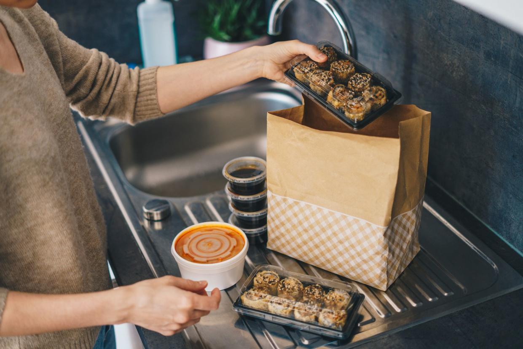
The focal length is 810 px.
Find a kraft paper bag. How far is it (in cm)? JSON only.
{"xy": [347, 191], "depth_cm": 116.2}
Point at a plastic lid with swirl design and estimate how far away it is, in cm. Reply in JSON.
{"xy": [210, 246], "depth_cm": 124.3}
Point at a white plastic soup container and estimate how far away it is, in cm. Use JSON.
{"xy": [212, 270], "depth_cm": 120.2}
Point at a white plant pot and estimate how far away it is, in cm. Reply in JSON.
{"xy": [229, 47], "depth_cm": 183.8}
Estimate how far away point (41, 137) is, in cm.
109.7
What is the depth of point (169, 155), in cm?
179.7
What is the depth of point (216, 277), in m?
1.22
